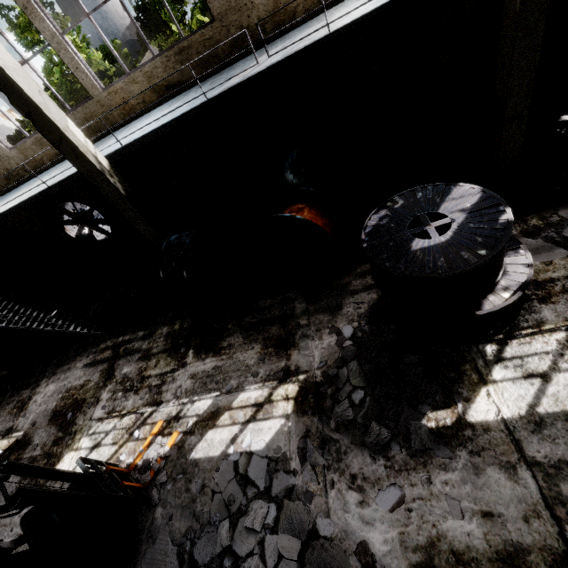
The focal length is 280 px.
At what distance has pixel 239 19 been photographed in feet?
22.9

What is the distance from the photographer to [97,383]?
8.10m

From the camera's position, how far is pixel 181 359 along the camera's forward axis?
7.35m

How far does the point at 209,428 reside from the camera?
5824mm

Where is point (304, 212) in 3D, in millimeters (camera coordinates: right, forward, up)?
(440, 5992, 1507)

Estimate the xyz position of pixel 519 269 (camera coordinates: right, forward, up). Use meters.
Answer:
(3.63, 4.38, 0.23)

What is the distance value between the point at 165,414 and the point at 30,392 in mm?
6091

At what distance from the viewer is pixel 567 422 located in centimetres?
378

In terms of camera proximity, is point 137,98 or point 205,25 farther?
point 137,98

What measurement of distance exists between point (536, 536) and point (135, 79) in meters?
12.0

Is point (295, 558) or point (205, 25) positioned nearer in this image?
point (295, 558)

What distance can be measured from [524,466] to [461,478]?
79 cm

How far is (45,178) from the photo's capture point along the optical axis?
8.58 metres

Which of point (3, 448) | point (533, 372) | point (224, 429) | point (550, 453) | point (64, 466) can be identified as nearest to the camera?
point (550, 453)

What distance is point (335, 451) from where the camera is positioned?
4656 mm

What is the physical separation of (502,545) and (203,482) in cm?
449

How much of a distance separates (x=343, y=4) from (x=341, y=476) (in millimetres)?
9613

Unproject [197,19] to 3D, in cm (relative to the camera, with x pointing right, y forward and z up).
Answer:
(-540, 1773, 1649)

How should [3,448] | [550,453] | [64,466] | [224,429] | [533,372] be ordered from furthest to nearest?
[3,448], [64,466], [224,429], [533,372], [550,453]

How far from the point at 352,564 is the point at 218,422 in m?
3.18

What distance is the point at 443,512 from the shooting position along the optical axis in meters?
3.73

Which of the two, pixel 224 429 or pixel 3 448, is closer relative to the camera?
pixel 224 429

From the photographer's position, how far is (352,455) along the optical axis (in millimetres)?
4523
